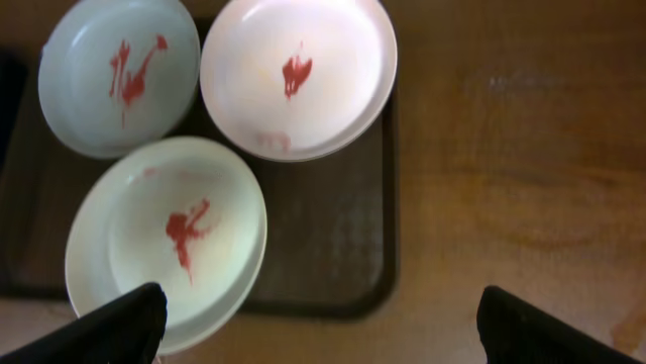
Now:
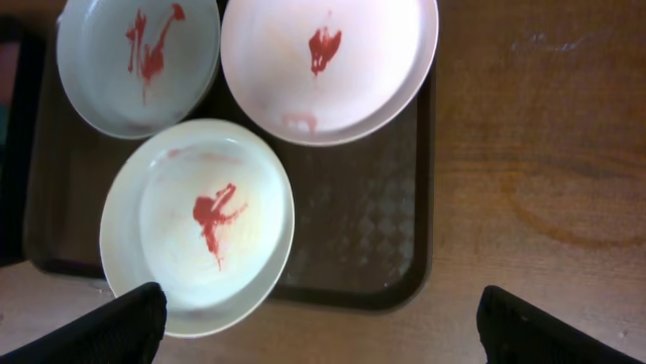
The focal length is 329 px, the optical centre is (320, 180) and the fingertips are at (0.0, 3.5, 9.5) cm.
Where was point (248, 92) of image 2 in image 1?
[225, 113]
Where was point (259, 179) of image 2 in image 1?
[234, 194]
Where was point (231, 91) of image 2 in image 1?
[209, 112]
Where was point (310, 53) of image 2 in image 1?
[283, 78]
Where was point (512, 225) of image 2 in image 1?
[474, 233]
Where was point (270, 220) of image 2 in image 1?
[243, 234]
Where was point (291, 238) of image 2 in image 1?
[263, 249]
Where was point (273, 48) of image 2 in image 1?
[249, 74]
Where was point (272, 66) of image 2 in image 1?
[248, 90]
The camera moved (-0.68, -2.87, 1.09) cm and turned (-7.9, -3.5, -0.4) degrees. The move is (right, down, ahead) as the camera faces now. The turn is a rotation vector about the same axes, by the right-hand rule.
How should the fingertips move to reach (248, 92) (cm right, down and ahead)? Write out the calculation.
Same point in image 1: (225, 113)
Lens distortion: small
Without the rotation = (225, 113) rotated by (7.9, 3.5, 0.4) degrees = (244, 65)
Disparity in y = 65 − 92 = -27 px
Pixels from centre = 65 − 180 = -115 px
Depth = (focal length × move down − pixels from centre × move ahead) ÷ disparity = (329 × (-2.87) − (-115) × 1.09) ÷ (-27) = (-944.23 − (-125.35)) ÷ (-27) = -818.88 ÷ (-27) = 30.3 cm
Right of the camera = (x − centre x) × depth ÷ focal length = (248 − 320) × 30.3 ÷ 329 = -6.6 cm
Down from the camera = (y − centre y) × depth ÷ focal length = (92 − 180) × 30.3 ÷ 329 = -8.1 cm
From the fingertips = (right, down, depth) − fingertips = (-6.6, -8.1, 30.3) − (0.0, 3.5, 9.5) = (-6.6, -11.6, 20.8) cm
Between the fingers? no
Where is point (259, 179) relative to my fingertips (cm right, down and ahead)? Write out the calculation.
Same point in image 1: (234, 194)
Lens distortion: small
Without the rotation = (234, 194) rotated by (7.9, 3.5, 0.4) degrees = (255, 148)
Disparity in y = 148 − 179 = -31 px
Pixels from centre = 148 − 180 = -32 px
Depth = (focal length × move down − pixels from centre × move ahead) ÷ disparity = (329 × (-2.87) − (-32) × 1.09) ÷ (-31) = (-944.23 − (-34.88)) ÷ (-31) = -909.35 ÷ (-31) = 29.3 cm
Right of the camera = (x − centre x) × depth ÷ focal length = (259 − 320) × 29.3 ÷ 329 = -5.4 cm
Down from the camera = (y − centre y) × depth ÷ focal length = (179 − 180) × 29.3 ÷ 329 = -0.1 cm
From the fingertips = (right, down, depth) − fingertips = (-5.4, -0.1, 29.3) − (0.0, 3.5, 9.5) = (-5.4, -3.6, 19.8) cm
Between the fingers? no
